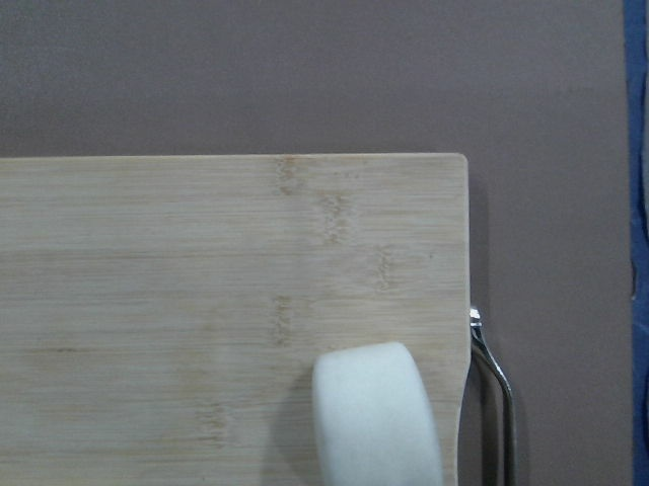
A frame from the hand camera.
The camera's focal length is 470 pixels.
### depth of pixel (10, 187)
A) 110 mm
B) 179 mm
B) 179 mm

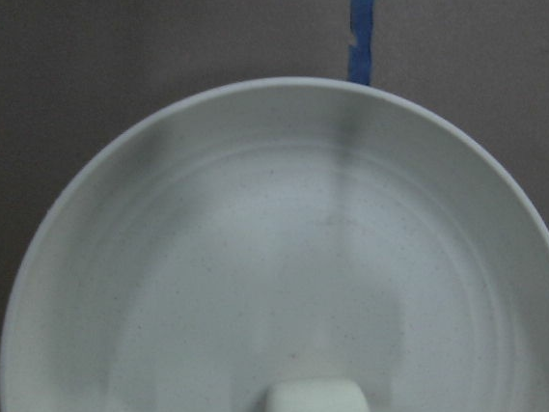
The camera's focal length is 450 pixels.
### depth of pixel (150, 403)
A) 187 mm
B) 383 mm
A) 187 mm

